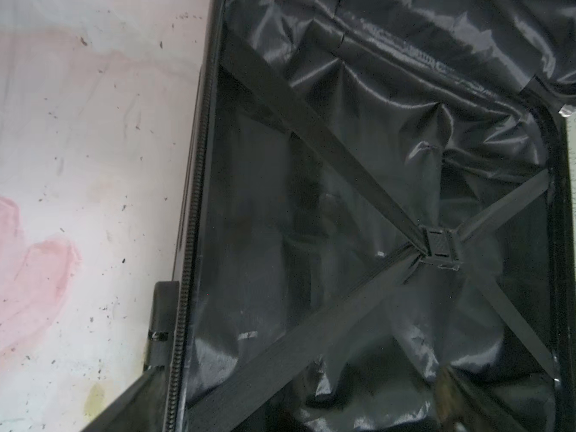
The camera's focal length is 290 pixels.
1. Which is nearer to the camera, would you say: the spot at x=103, y=48 or the spot at x=563, y=325?
spot at x=103, y=48
2. What's the camera depth reading for the spot at x=553, y=347? (in m) Number only.
0.291
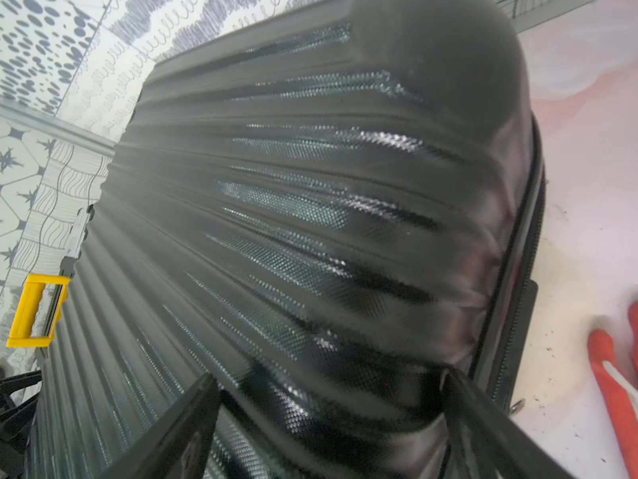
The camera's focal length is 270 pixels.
3. Which is nearer to the camera, would you say: the spot at x=581, y=221 or the spot at x=89, y=460?
spot at x=89, y=460
4. What's the camera depth reading for the spot at x=213, y=210? (in m) Number only.
0.126
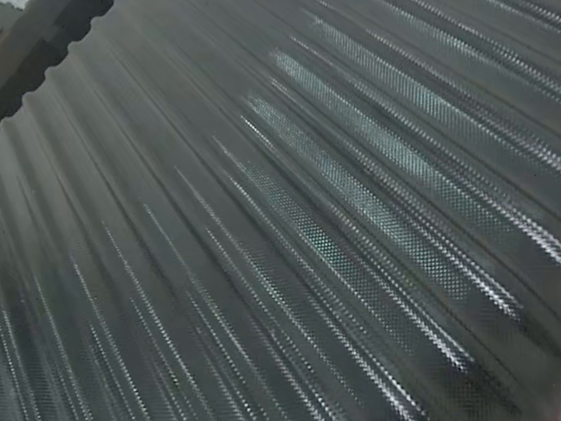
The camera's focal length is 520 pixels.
5. Which is nearer to the camera, would you say: the spot at x=207, y=98 or the spot at x=454, y=402?
spot at x=454, y=402
6. What's the camera depth reading for the spot at x=522, y=253? (in m) Number only.
0.132
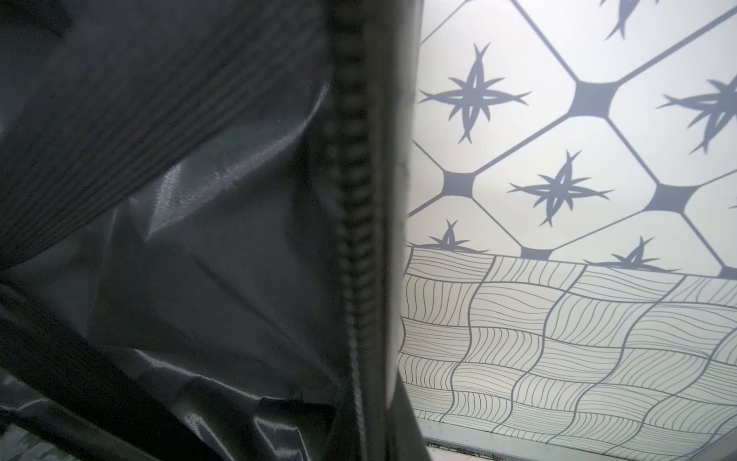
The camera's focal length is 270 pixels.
7. Which is nearer to the camera, would you say: the spot at x=445, y=10 or the spot at x=483, y=351?
spot at x=445, y=10
8. What's the camera depth reading for the spot at x=582, y=178? (in m) Number only.
0.185
